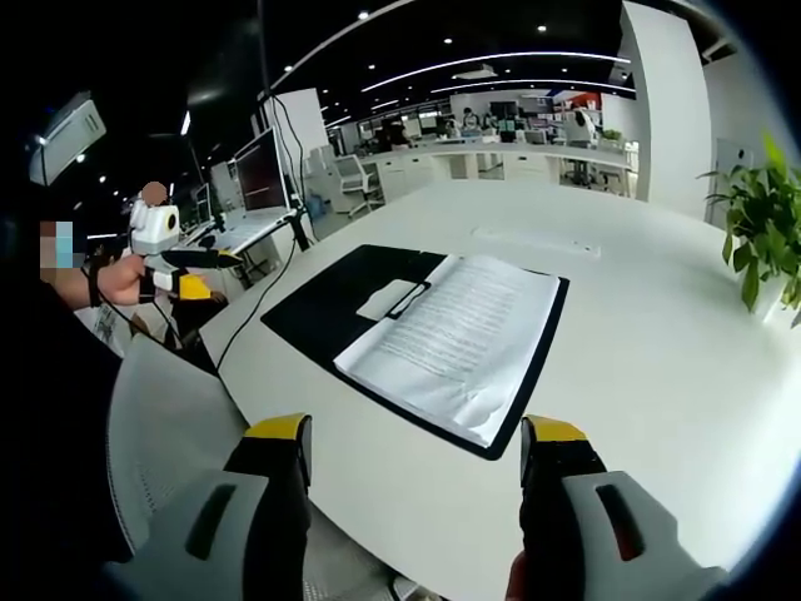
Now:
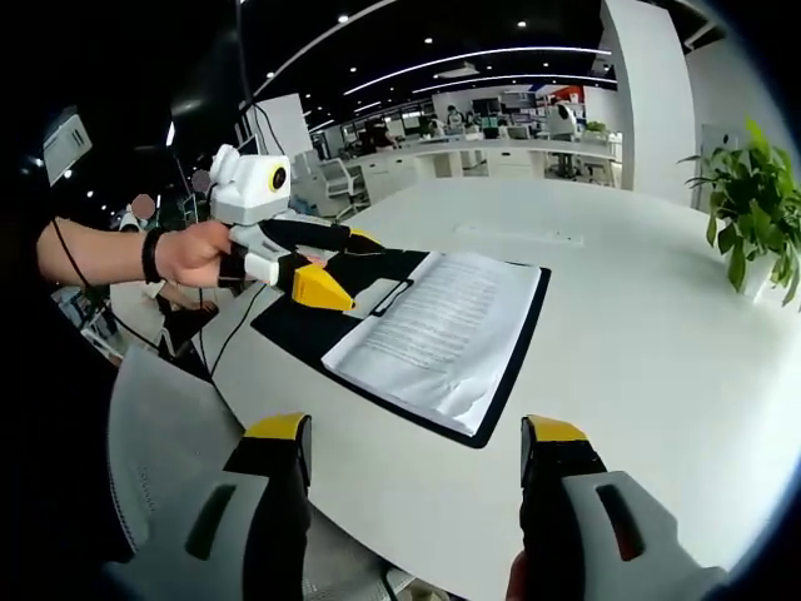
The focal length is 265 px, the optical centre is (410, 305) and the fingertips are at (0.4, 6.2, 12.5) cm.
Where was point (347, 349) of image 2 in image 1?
[361, 352]
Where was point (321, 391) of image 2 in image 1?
[332, 393]
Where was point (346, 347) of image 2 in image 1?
[360, 349]
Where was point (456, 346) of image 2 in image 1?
[474, 354]
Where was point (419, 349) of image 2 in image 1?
[436, 356]
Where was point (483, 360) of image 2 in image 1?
[500, 370]
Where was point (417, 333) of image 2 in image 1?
[434, 339]
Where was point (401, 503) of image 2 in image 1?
[410, 513]
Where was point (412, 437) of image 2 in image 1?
[425, 445]
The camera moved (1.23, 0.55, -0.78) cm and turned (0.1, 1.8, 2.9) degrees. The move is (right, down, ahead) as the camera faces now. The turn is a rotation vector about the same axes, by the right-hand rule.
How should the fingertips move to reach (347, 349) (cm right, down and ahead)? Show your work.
Same point in image 1: (361, 352)
Lens distortion: small
With the camera's turn undone = (361, 352) rotated by (-0.1, -1.8, -2.9) degrees = (355, 355)
Shift in x = 355 - 347 = 8 px, too small to triangulate
Depth: about 34.3 cm
Right of the camera: about -8.5 cm
Down from the camera: about 5.9 cm
From the fingertips = (right, down, depth) - fingertips = (-8.5, 5.9, 34.3) - (0.4, 6.2, 12.5) = (-8.9, -0.3, 21.8) cm
Would closing now pinch that exact spot? no
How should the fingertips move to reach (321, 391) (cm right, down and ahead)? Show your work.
Same point in image 1: (332, 393)
Lens distortion: small
With the camera's turn undone = (332, 393) rotated by (-0.1, -1.8, -2.9) degrees = (327, 398)
Shift in y = 398 - 391 = 7 px, too small to triangulate
Depth: about 30.3 cm
Right of the camera: about -11.1 cm
Down from the camera: about 10.6 cm
From the fingertips = (right, down, depth) - fingertips = (-11.1, 10.6, 30.3) - (0.4, 6.2, 12.5) = (-11.5, 4.4, 17.8) cm
Would closing now pinch that exact spot? no
